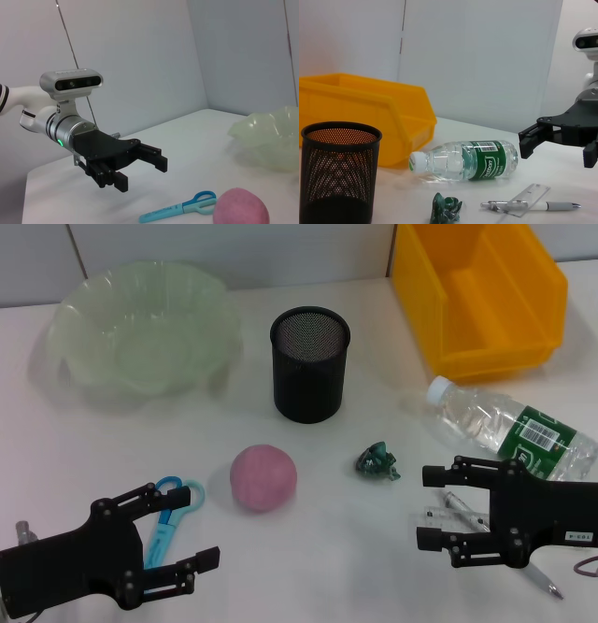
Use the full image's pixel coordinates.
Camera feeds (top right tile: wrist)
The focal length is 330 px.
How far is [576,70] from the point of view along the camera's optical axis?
2283 millimetres

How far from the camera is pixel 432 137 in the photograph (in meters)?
0.608

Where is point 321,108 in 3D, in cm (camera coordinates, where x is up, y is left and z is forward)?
(0.5, 20.5, 52.7)

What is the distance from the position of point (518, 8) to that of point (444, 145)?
468mm

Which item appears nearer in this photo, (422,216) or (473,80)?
(422,216)

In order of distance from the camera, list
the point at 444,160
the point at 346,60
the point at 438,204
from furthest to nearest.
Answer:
the point at 346,60
the point at 444,160
the point at 438,204

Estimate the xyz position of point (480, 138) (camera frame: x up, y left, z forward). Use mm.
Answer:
(-62, -74, 760)

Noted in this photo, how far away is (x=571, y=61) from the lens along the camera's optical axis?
227.8cm

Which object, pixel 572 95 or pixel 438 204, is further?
pixel 572 95

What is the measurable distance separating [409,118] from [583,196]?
32.5cm

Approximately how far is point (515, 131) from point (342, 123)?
57.2cm

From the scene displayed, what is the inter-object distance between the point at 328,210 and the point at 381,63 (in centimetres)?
53.4

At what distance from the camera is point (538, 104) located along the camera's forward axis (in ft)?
2.789

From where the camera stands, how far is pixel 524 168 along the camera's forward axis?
0.614 metres

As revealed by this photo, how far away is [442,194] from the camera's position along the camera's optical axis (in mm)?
467

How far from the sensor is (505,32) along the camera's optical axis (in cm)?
83.1

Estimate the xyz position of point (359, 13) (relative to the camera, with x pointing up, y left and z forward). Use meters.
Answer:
(0.206, 0.186, 0.681)

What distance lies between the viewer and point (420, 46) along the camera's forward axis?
2.913 ft

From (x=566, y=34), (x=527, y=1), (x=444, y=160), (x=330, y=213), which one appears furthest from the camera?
(x=566, y=34)

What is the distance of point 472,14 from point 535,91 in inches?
10.00

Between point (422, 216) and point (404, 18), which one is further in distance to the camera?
point (404, 18)

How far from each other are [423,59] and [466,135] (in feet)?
0.850

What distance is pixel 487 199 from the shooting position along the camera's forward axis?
47.2 centimetres
